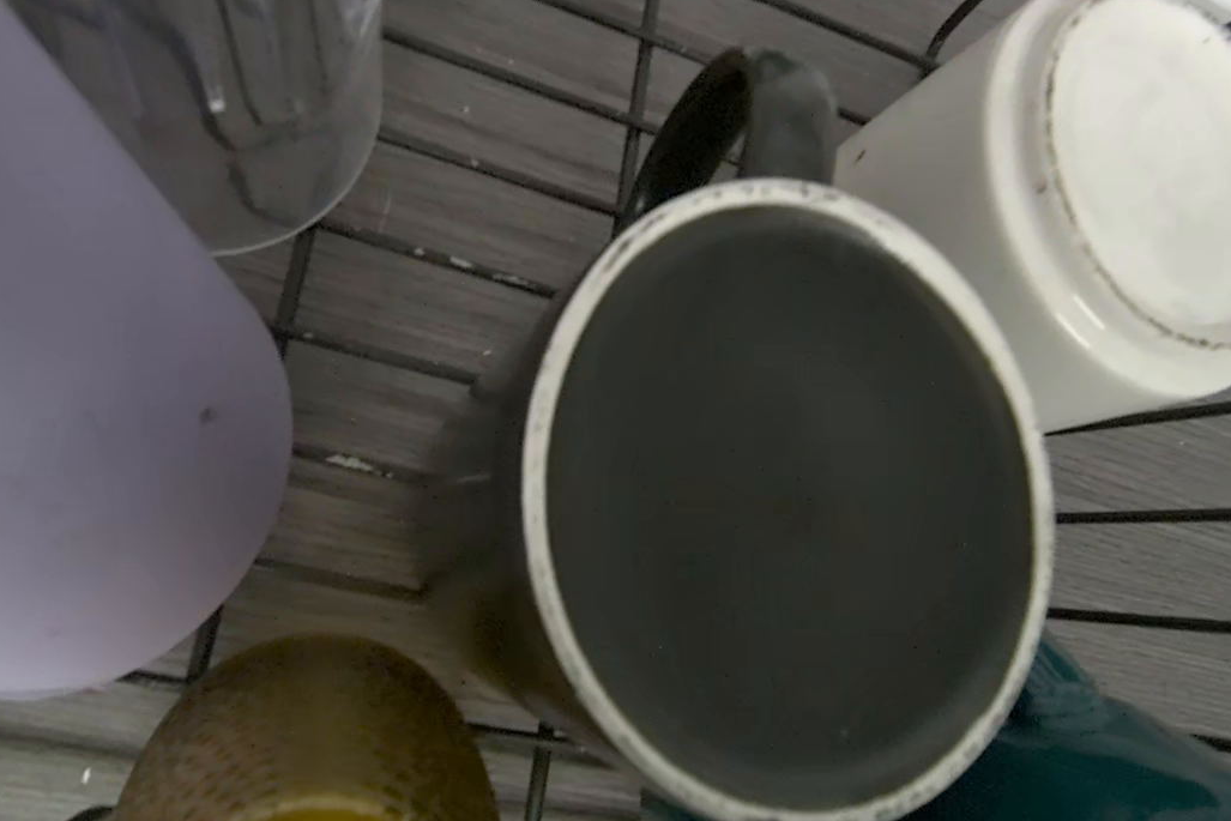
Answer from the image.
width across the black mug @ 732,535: 0.080 meters
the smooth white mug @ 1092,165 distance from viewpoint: 0.151 meters
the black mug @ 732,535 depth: 0.102 meters
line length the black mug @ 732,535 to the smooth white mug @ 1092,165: 0.109 meters
